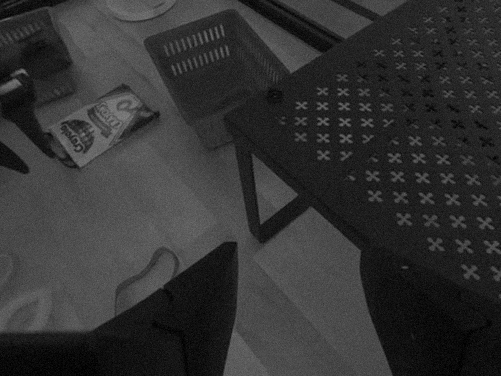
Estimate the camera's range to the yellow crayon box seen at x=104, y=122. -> 0.396 metres
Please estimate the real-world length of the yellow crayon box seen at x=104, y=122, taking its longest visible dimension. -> 0.099 metres
